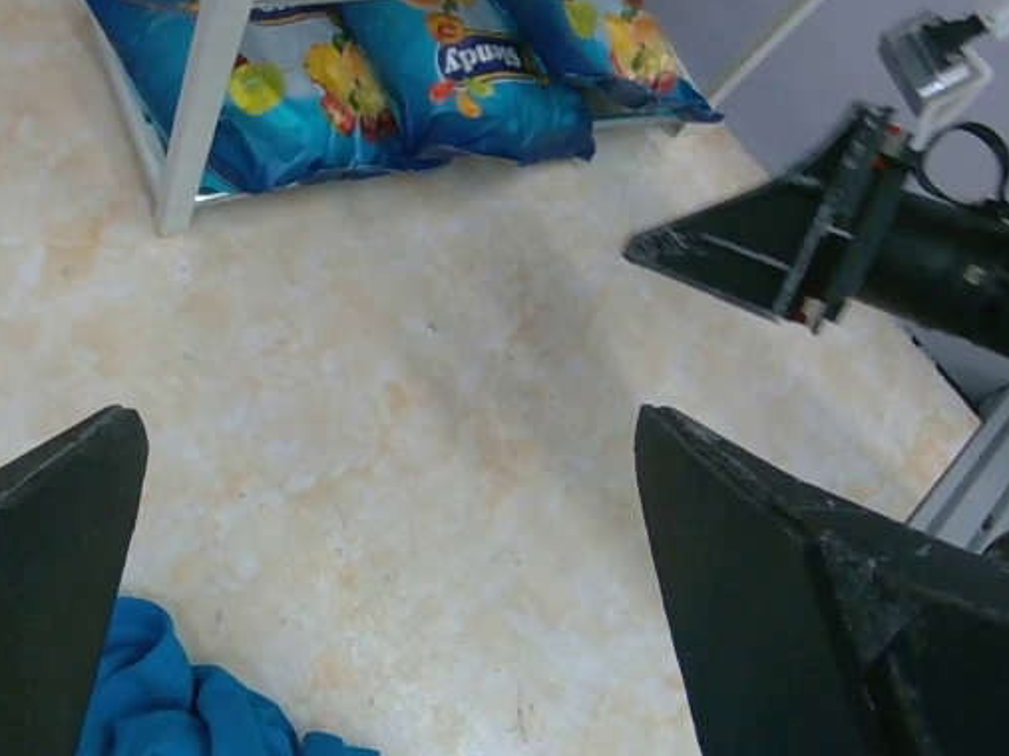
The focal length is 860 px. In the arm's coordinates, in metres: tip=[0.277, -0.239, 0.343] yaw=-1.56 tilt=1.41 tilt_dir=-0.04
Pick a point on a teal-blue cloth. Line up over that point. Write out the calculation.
Teal-blue cloth: at (184, 731)
Where the gripper would land: (185, 665)
Gap right in the picture ≈ 0.001 m
Gap up in the picture ≈ -0.029 m
Picture right, in the arm's axes = (cos(yaw), sin(yaw)) = (cos(-1.56), sin(-1.56)) = (0.011, -1.000)
Picture up, in the arm's axes = (-sin(yaw), cos(yaw)) = (1.000, 0.011)
Move = gap right · picture right + gap up · picture up = 0.001 · (0.011, -1.000) + (-0.029) · (1.000, 0.011) = (-0.029, -0.001) m
Goal = tip + move = (0.277, -0.239) + (-0.029, -0.001) = (0.248, -0.240) m
Distance to move = √((-0.029)² + (-0.001)²) = 0.029 m
Lined up before moving (within 0.02 m)? 0.029 ≥ 0.02, so no
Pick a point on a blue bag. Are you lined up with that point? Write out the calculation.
Blue bag: at (482, 104)
Where the gripper would land: (185, 665)
Gap right in the picture ≈ 0.140 m
Gap up in the picture ≈ 0.331 m
Picture right, in the arm's axes = (cos(yaw), sin(yaw)) = (cos(-1.56), sin(-1.56)) = (0.011, -1.000)
Picture up, in the arm's axes = (-sin(yaw), cos(yaw)) = (1.000, 0.011)
Move = gap right · picture right + gap up · picture up = 0.140 · (0.011, -1.000) + 0.331 · (1.000, 0.011) = (0.333, -0.136) m
Goal = tip + move = (0.277, -0.239) + (0.333, -0.136) = (0.610, -0.375) m
Distance to move = √(0.333² + (-0.136)²) = 0.360 m
Lined up (within 0.02 m)? 0.360 ≥ 0.02, so no
